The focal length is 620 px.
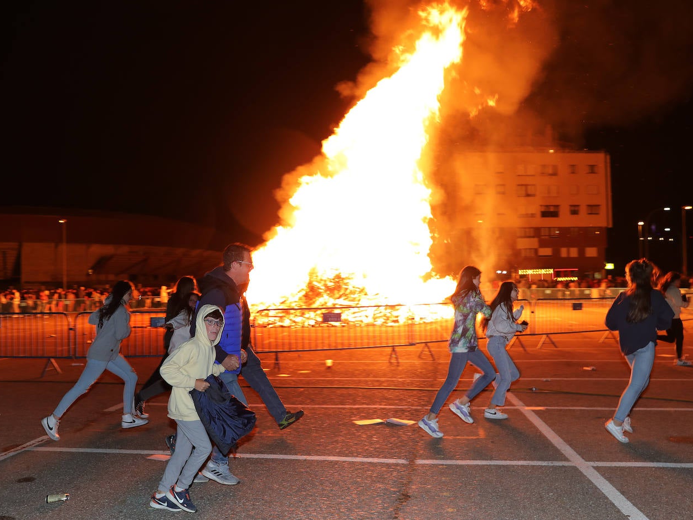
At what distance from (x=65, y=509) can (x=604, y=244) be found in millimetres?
68845

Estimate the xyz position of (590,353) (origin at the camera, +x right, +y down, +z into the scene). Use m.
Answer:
(4.99, 1.92, 12.62)

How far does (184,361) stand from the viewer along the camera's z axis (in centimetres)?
423

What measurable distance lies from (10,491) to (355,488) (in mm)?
2555

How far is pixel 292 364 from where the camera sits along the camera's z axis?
1165cm

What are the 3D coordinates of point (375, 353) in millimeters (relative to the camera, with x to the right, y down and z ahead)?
(625, 1997, 13170)

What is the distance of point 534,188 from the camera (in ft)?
206

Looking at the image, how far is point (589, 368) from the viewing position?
10.5 m

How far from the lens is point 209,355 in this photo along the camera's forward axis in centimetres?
434

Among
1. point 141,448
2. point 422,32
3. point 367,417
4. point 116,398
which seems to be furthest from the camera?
point 422,32

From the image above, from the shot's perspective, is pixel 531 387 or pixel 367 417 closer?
pixel 367 417

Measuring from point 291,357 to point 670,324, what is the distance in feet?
26.8

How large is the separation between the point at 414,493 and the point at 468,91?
18.0 meters

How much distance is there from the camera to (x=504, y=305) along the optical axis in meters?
7.00

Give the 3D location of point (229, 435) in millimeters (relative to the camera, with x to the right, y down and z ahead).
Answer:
(-805, 1207, 4268)

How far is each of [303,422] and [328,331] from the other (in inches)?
400

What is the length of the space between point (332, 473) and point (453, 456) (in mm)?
1156

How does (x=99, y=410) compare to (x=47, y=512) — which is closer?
(x=47, y=512)

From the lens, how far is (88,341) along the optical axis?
1696 centimetres

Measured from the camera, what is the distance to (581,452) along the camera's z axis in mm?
5454

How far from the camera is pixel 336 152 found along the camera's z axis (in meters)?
20.8

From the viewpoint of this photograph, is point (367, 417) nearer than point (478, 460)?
No

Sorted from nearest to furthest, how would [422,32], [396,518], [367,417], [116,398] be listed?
1. [396,518]
2. [367,417]
3. [116,398]
4. [422,32]
